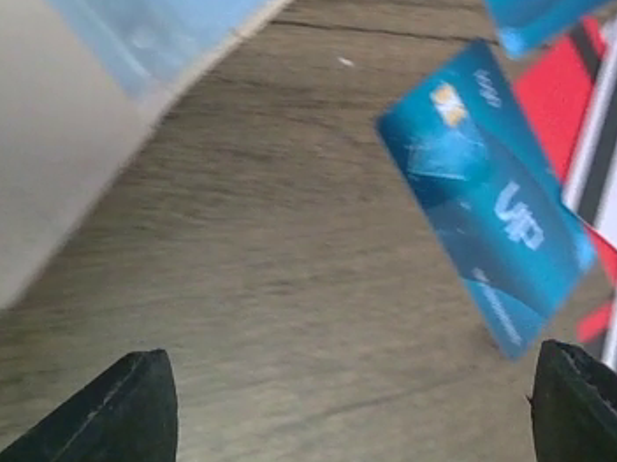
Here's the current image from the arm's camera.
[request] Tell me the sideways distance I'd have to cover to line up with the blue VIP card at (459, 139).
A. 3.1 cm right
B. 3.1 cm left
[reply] A
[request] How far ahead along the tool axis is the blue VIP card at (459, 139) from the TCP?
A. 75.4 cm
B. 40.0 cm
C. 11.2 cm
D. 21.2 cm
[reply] C
